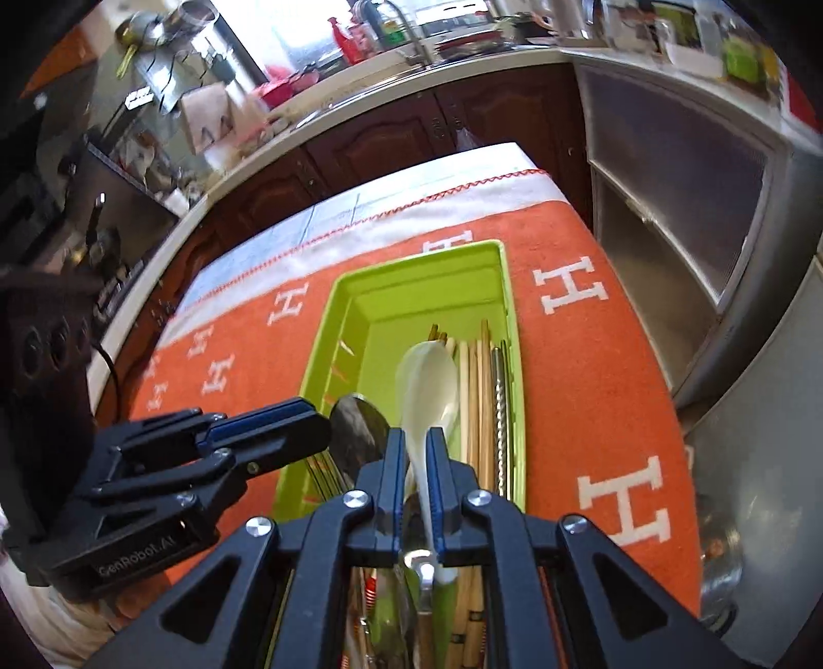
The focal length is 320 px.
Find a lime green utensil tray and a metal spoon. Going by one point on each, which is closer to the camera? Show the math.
Lime green utensil tray: at (411, 263), depth ≈ 20.0 cm
Metal spoon: at (358, 426), depth ≈ 15.5 cm
Depths: 15.5 < 20.0
Closer to the camera: metal spoon
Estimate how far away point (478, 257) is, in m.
0.188
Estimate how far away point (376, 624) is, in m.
0.118
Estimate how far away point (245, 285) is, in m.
0.390
